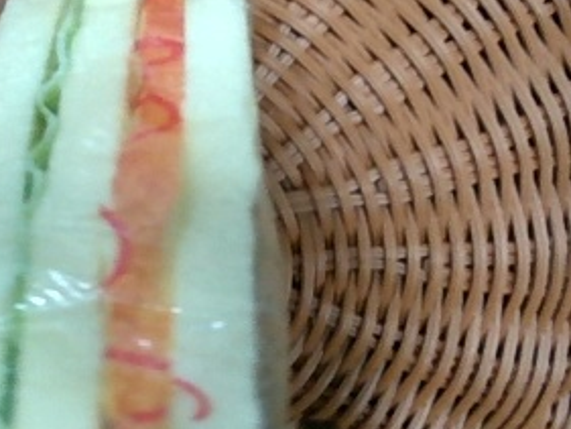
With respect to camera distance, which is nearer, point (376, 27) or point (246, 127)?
point (246, 127)

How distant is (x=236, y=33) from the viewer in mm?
130

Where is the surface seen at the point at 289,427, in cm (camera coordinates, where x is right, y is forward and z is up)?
(0.1, 18.6, -5.0)

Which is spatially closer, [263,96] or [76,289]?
[76,289]

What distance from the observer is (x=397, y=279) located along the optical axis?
0.613 feet

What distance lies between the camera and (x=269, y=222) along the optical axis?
12.5 cm

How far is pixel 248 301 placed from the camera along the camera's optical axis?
0.105 meters

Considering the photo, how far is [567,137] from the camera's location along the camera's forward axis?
0.182 m

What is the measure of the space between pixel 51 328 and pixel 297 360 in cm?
9.7

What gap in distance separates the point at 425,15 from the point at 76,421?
0.120m

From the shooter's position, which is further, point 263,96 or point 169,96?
point 263,96

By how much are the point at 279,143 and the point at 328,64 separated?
2.0 centimetres

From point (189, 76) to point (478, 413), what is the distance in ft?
0.382

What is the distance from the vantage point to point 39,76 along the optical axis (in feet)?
0.409

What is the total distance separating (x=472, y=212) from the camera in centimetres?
18.5

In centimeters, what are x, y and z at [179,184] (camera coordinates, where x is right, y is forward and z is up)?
(-1.5, 11.3, 0.4)

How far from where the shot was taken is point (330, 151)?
17.9 cm
